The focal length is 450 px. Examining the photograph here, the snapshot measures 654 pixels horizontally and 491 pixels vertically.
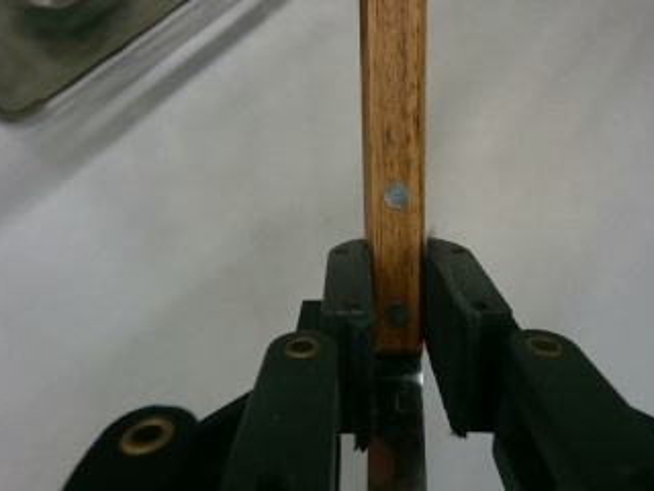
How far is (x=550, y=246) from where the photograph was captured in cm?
16.2

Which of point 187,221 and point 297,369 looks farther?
point 187,221

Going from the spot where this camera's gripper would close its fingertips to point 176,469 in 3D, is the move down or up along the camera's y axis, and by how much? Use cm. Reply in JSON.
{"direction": "down", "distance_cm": 1.9}

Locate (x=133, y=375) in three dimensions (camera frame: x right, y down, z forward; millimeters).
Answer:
(-58, 39, 137)

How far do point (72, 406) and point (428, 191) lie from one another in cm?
13.4

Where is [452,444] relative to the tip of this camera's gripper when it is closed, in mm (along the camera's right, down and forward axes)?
(22, 55, 24)

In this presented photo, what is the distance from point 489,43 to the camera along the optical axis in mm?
189

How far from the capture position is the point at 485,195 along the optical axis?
0.166 meters

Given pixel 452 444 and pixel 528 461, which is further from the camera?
pixel 452 444

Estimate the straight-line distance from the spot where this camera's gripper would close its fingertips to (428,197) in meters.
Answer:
0.061

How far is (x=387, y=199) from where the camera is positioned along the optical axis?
87 millimetres

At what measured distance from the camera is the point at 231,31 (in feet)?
0.582

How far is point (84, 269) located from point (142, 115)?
0.058m

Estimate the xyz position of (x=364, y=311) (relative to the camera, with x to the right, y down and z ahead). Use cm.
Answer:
(0.6, 1.1, 7.3)

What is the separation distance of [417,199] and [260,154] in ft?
0.293

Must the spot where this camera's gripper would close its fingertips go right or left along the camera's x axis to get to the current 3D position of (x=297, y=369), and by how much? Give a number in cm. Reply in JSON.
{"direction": "left", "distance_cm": 2.2}

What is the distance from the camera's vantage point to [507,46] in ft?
0.621

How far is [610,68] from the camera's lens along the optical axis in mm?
191

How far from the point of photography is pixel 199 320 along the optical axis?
14.3 centimetres

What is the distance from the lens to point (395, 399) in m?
0.087

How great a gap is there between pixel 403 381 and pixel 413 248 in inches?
1.05

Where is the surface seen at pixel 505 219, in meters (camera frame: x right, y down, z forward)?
(0.068, -0.010, 0.164)

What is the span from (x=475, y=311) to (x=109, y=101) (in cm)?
15.1

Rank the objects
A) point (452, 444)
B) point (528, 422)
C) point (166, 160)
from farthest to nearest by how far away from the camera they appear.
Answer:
point (166, 160)
point (452, 444)
point (528, 422)

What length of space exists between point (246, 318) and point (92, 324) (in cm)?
4.6

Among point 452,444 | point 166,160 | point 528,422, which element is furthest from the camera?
point 166,160

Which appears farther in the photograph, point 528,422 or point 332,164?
point 332,164
